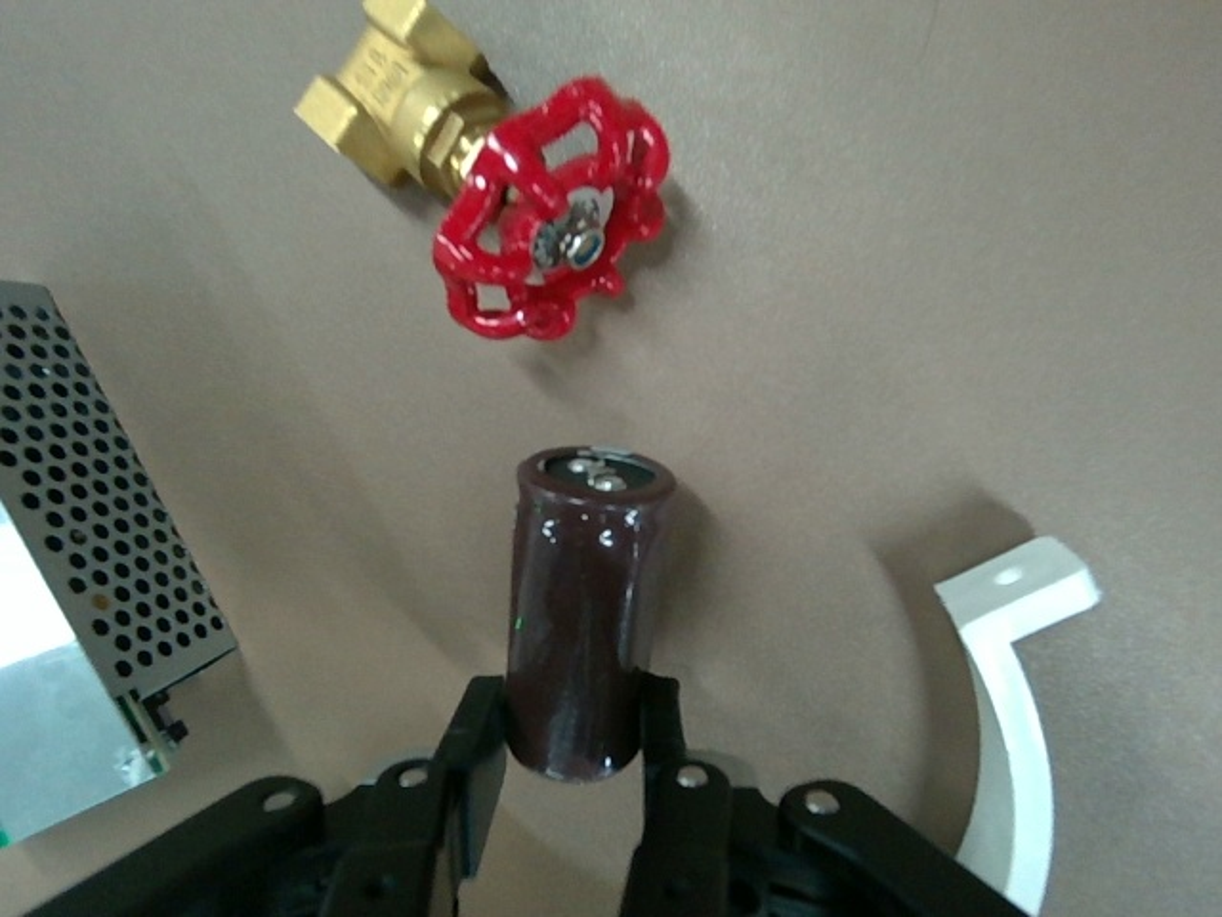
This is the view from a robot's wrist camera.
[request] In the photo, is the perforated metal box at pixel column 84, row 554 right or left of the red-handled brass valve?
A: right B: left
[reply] B
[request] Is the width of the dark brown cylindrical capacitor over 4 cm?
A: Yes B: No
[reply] B
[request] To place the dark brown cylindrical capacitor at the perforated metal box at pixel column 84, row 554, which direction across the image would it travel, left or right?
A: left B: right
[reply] A
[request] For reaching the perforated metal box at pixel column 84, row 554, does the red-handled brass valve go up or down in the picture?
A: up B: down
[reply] B
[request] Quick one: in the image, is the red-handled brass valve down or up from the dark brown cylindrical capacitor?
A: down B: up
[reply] B
